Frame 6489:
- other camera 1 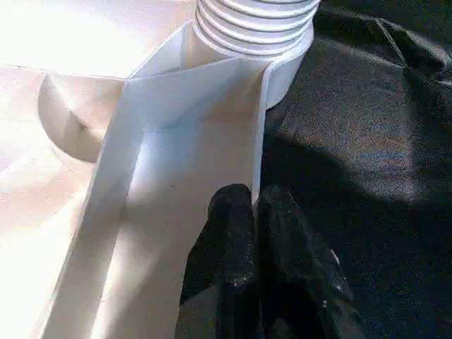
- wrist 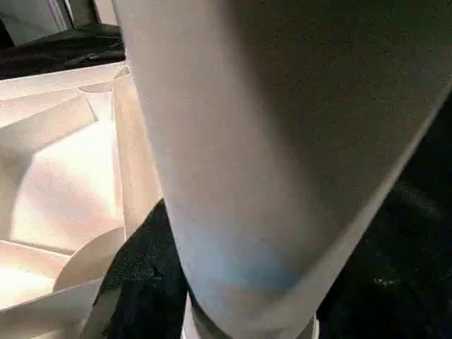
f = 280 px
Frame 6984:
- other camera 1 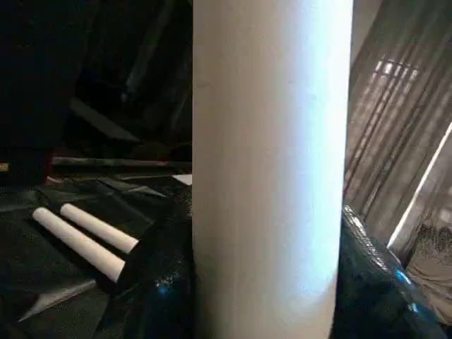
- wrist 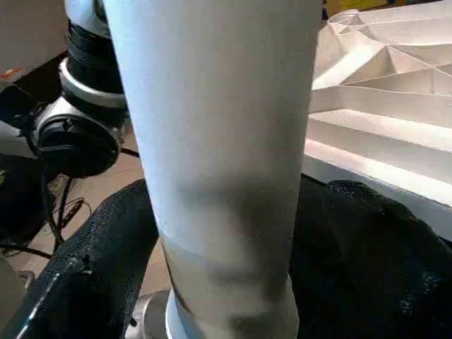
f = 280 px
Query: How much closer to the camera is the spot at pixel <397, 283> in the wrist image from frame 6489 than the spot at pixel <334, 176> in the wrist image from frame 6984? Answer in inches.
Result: 8.5 inches
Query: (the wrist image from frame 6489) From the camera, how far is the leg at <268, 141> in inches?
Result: 1.7 inches
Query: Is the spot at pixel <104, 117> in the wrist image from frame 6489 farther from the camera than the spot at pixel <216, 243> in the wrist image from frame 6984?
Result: Yes
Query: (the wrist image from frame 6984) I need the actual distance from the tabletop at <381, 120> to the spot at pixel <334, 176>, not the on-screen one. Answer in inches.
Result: 3.6 inches
